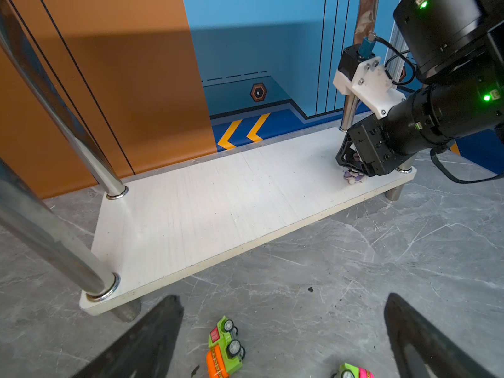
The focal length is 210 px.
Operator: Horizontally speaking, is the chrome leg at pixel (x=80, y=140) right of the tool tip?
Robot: No.
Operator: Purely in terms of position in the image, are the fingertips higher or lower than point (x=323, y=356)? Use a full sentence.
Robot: The fingertips are higher in the image.
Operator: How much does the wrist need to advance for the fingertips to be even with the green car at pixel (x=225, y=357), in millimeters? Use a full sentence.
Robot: Projected onto the approach axis, the distance from the fingertips to the green car at pixel (x=225, y=357) comes to 61 mm.
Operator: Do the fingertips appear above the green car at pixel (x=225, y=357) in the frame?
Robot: Yes.
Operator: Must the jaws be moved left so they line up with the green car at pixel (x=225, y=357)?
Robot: Yes.
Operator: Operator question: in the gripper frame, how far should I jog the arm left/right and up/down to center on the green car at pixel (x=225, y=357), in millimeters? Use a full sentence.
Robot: To center the green car at pixel (x=225, y=357) on the tool axis, the gripper moves 57 mm to the left and 162 mm down.
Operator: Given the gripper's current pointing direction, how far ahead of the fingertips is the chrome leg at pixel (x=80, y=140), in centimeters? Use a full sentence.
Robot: The along-axis distance from the fingertips to the chrome leg at pixel (x=80, y=140) works out to 21.2 cm.
